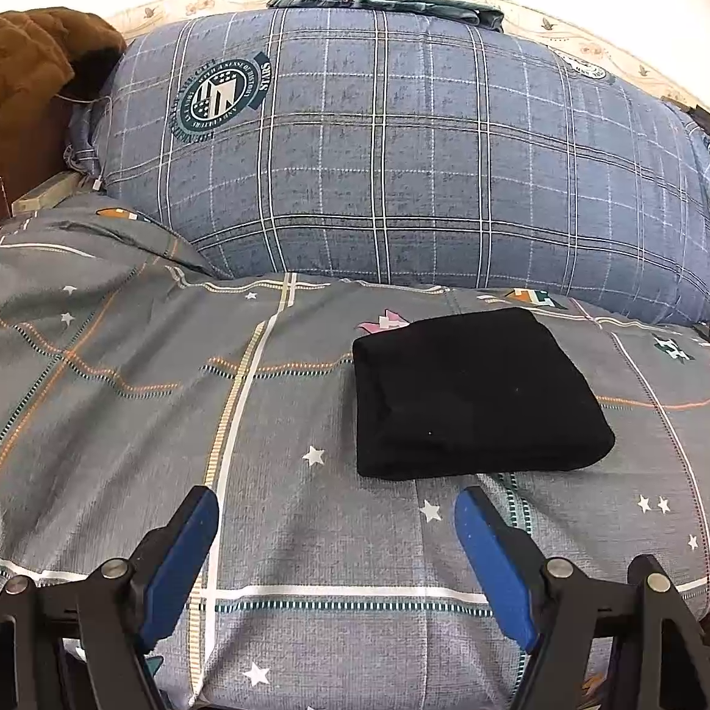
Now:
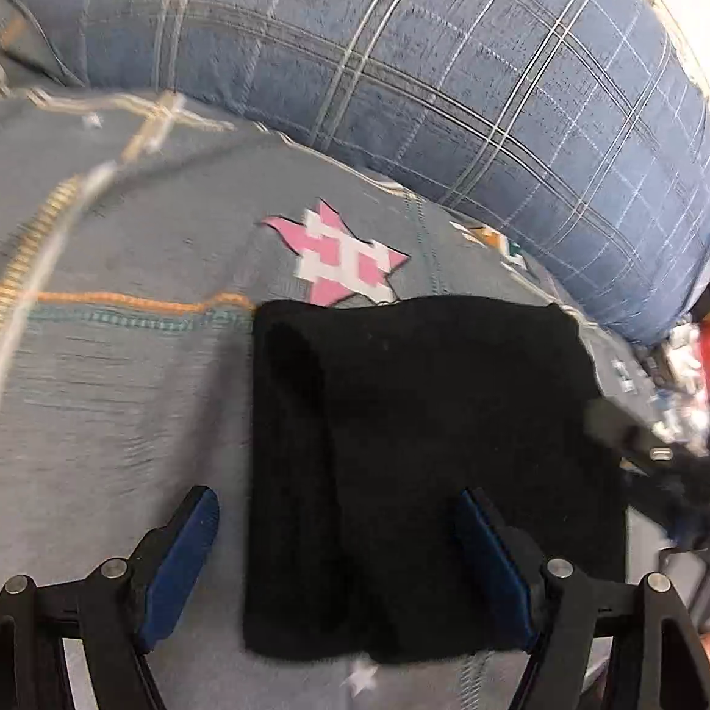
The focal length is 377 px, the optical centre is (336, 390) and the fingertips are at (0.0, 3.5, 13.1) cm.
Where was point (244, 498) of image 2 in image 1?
[355, 417]
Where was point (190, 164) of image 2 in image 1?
[313, 309]
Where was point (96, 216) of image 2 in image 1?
[275, 338]
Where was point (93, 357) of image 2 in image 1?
[286, 387]
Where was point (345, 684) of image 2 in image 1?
[419, 511]
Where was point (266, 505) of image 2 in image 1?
[360, 413]
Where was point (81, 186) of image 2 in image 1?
[265, 327]
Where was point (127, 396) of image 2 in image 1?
[304, 397]
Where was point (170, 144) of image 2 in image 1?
[298, 301]
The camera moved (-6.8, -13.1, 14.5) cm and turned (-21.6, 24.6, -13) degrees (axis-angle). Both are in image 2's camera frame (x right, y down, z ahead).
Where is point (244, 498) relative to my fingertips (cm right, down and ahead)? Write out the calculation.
In image 1: (355, 417)
Lens distortion: small
With the camera's turn undone = (355, 417) rotated by (21.6, -24.6, 13) degrees = (192, 250)
Shift in y = 250 - 498 = -248 px
Pixels from centre = 250 - 390 = -140 px
Depth = (focal length × move down - pixels from centre × move ahead) / shift = (377 × (-13.1) - (-140) × 14.5) / (-248) = (-4938.7 - (-2030)) / (-248) = -2908.7 / (-248) = 11.7 cm
Right of the camera ≈ -3.0 cm
Down from the camera ≈ 3.5 cm
From the fingertips = (right, down, depth) - fingertips = (-3.0, 3.5, 11.7) - (0.0, 3.5, 13.1) = (-3.0, 0.0, -1.4) cm
Would closing now pinch that exact spot? maybe
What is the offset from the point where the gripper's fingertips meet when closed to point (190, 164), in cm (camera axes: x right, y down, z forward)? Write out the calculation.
In image 1: (313, 309)
Lens distortion: too large to triangulate
Depth ≈ 18.0 cm
Right of the camera ≈ -8.6 cm
Down from the camera ≈ -13.2 cm
From the fingertips = (right, down, depth) - fingertips = (-8.6, -13.2, 18.0) - (0.0, 3.5, 13.1) = (-8.6, -16.7, 4.9) cm
Would closing now pinch that exact spot? no
